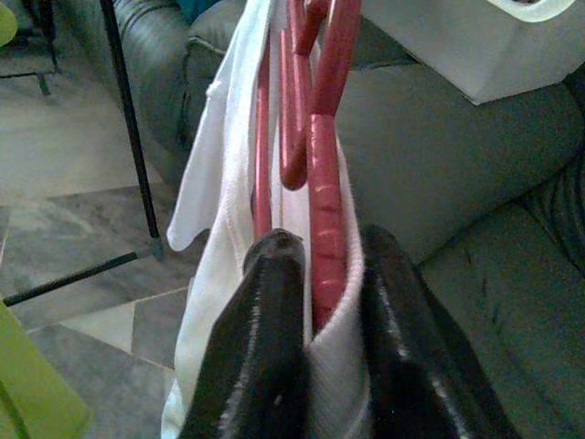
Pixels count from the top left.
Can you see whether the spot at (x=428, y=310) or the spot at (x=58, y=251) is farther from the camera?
the spot at (x=58, y=251)
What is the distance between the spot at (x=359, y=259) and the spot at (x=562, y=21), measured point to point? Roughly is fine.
20 inches
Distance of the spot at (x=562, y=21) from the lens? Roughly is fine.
17 inches
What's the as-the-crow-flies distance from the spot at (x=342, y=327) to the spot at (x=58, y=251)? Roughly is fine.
40 inches
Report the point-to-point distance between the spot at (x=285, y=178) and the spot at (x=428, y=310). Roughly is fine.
2 inches
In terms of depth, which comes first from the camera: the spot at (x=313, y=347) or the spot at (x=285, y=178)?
the spot at (x=313, y=347)
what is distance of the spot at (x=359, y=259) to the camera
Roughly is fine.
3 inches
